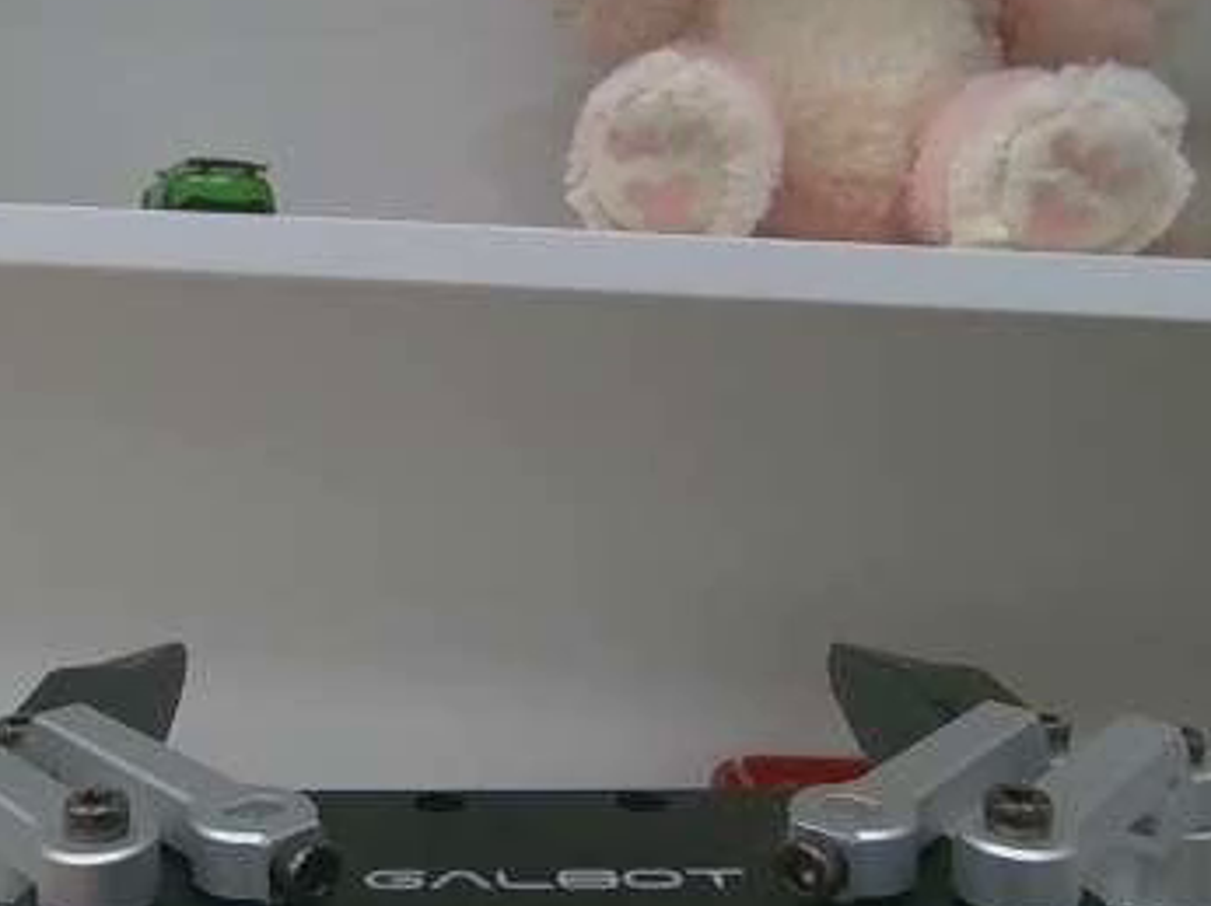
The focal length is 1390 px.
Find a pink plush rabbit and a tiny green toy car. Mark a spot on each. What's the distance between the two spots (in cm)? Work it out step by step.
Pink plush rabbit: at (866, 40), depth ≈ 49.9 cm
Tiny green toy car: at (229, 187), depth ≈ 47.7 cm
Gap across the image ≈ 23.3 cm
Depth gap = 49.9 − 47.7 = 2.2 cm
Total distance = √(gap across the image² + depth gap²) = √(23.3² + 2.2²) = 23.4 cm
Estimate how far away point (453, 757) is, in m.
0.660
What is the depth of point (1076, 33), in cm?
51.2
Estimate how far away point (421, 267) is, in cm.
41.3
